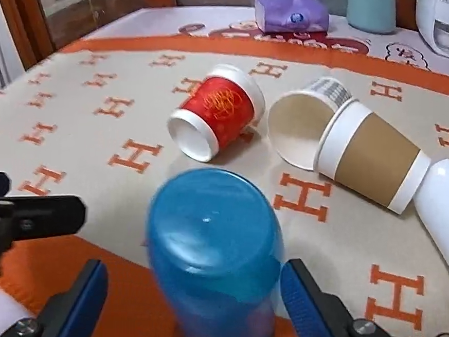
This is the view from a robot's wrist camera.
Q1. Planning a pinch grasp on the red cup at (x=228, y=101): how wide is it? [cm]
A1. Close to 5.5 centimeters.

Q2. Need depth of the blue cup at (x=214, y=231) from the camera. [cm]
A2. 11.5 centimeters or so.

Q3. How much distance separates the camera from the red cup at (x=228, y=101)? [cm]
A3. Roughly 26.8 centimeters.

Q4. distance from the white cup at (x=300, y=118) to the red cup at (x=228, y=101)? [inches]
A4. Estimated: 2.5 inches.

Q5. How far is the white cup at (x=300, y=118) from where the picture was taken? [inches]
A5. 9.7 inches or so.

